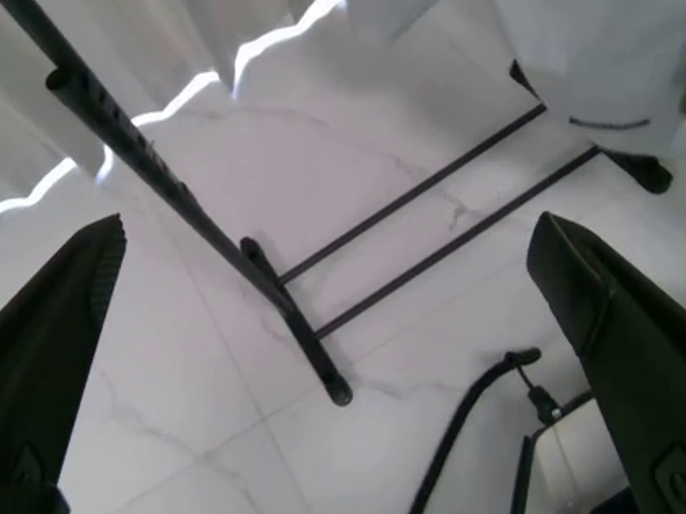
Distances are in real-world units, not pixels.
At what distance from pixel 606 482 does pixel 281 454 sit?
1.793 feet

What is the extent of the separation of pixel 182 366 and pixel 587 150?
94.3 centimetres

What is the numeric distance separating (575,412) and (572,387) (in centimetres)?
26.7

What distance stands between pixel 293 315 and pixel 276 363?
10.3cm

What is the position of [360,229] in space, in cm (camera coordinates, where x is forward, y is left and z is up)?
(115.3, -3.4, 5.9)

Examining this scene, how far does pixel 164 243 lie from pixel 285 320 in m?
0.377

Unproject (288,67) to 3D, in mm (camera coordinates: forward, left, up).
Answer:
(1355, 142, 489)

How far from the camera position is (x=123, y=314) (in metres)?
1.169

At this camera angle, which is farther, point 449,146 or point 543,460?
point 449,146

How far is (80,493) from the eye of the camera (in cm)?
103.0

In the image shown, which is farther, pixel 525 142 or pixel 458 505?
pixel 525 142

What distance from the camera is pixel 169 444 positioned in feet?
3.428

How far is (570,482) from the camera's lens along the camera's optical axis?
70.1 centimetres

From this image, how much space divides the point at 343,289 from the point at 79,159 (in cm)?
74.4

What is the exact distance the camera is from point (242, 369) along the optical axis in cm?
108.1

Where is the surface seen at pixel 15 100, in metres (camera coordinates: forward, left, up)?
(1.062, 0.704, 0.338)

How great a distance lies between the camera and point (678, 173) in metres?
1.084

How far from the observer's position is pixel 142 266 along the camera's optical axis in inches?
47.62

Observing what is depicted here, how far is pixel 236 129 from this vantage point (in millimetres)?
1313

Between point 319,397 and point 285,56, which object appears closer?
point 319,397

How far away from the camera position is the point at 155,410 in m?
1.075

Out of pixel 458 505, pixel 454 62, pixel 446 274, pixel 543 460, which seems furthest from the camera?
pixel 454 62

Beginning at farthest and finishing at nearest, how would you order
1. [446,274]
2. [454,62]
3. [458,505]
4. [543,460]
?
[454,62], [446,274], [458,505], [543,460]
